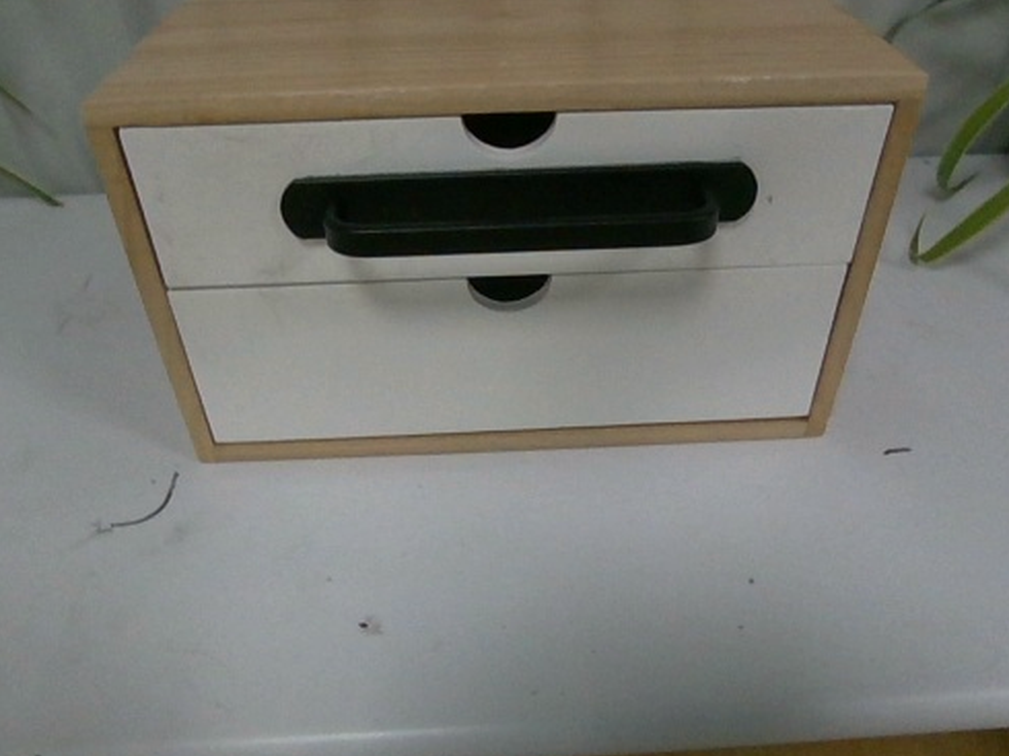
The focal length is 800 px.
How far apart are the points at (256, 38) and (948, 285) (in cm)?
49.5
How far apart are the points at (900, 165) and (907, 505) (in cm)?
19.4
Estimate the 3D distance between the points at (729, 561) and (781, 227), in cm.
16.3
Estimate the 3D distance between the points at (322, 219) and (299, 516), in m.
0.167
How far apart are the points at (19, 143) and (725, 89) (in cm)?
57.7
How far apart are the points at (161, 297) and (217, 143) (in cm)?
8.4
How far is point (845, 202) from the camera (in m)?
0.354
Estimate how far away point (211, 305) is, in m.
0.381
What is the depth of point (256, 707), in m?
0.334
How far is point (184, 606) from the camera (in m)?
0.371
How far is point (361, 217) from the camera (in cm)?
34.1
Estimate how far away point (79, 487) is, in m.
0.462
